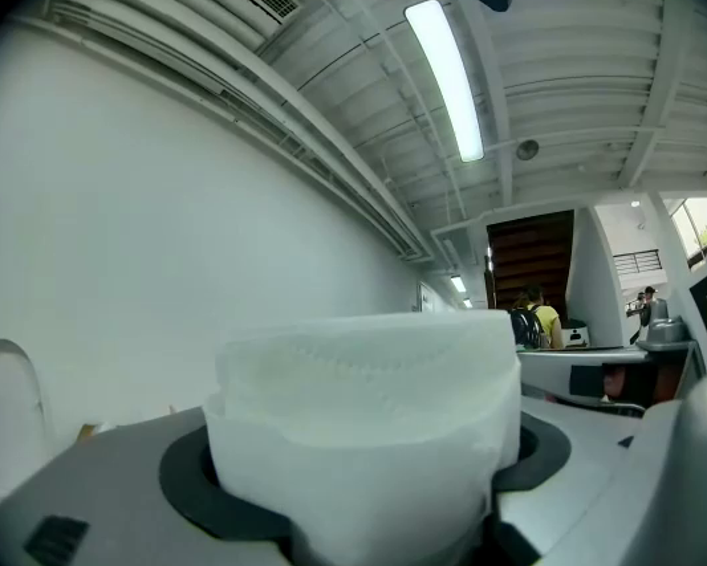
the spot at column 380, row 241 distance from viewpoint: 2.83 meters
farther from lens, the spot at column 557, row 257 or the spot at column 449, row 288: The spot at column 449, row 288
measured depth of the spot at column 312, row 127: 1.55 meters
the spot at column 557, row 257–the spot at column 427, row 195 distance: 2.49 meters
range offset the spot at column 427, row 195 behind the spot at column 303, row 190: 0.62 meters
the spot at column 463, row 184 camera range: 2.13 meters
